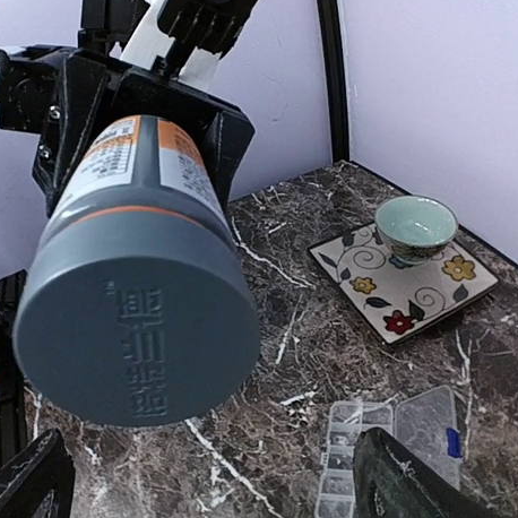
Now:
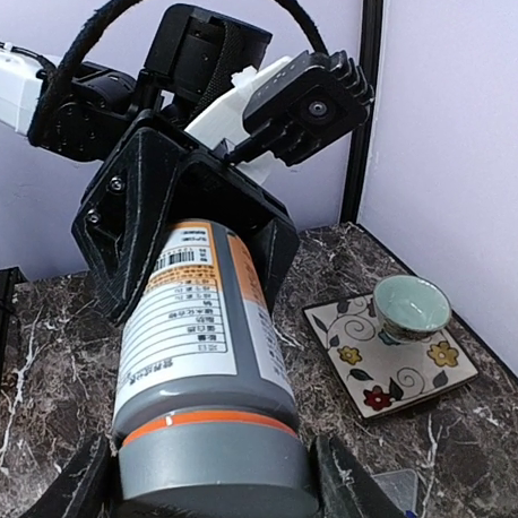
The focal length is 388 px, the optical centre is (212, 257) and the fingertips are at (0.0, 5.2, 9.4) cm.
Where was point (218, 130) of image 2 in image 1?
[149, 50]
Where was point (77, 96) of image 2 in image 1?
[30, 73]
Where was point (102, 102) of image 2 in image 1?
[53, 72]
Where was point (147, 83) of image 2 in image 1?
[88, 41]
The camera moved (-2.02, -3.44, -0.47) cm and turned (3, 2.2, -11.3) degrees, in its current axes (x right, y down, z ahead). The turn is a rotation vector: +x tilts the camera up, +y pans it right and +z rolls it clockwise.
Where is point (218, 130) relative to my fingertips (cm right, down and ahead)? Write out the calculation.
Same point in image 1: (149, 50)
Lens distortion: too large to triangulate
Depth ≈ 18.7 cm
Right of the camera ≈ 0.3 cm
Down from the camera ≈ -6.4 cm
Offset = (right, down, depth) − fingertips = (0.3, -6.4, 18.7) − (0.0, 5.2, 9.4) = (0.3, -11.6, 9.3) cm
If I closed now, would that point be between the fingertips? no
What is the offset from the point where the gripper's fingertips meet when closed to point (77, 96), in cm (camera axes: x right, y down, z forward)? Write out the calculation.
Same point in image 1: (30, 73)
Lens distortion: too large to triangulate
Depth ≈ 23.4 cm
Right of the camera ≈ -9.0 cm
Down from the camera ≈ -10.8 cm
Offset = (right, down, depth) − fingertips = (-9.0, -10.8, 23.4) − (0.0, 5.2, 9.4) = (-9.0, -16.0, 14.0) cm
If I closed now, would that point be between the fingertips? no
